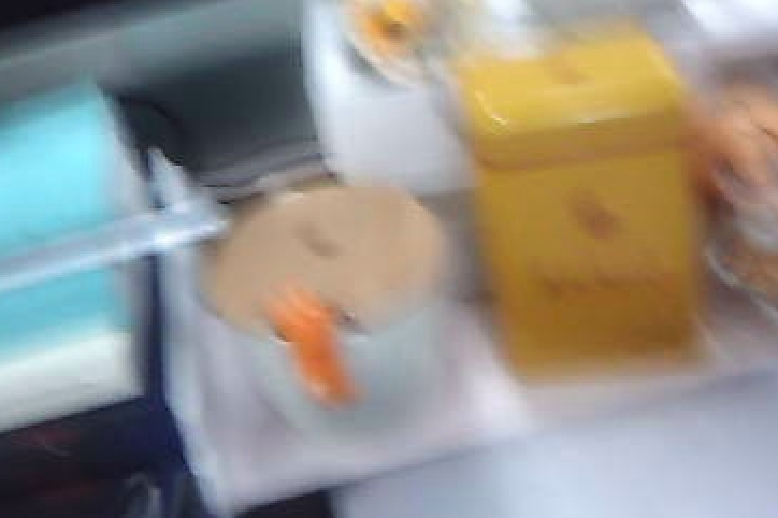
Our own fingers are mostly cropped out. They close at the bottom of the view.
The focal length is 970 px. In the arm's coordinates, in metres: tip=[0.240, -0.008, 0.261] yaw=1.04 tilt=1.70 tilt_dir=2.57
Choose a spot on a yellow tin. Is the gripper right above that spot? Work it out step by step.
Yellow tin: pixel (579, 198)
Where the gripper would land: below the image
Error right in the image ≈ 0.100 m
Error up in the image ≈ 0.273 m
Image right, in the arm's axes = (cos(yaw), sin(yaw)) = (cos(1.04), sin(1.04)) = (0.506, 0.862)
Image up, in the arm's axes = (-sin(yaw), cos(yaw)) = (-0.862, 0.506)
Move = error right × image right + error up × image up = 0.100 × (0.506, 0.862) + 0.273 × (-0.862, 0.506) = (-0.185, 0.224) m
New position = tip + move = (0.240, -0.008) + (-0.185, 0.224) = (0.055, 0.216) m
Distance to move = √((-0.185)² + 0.224²) = 0.291 m
Lined up (within 0.02 m)? 0.291 ≥ 0.02, so no
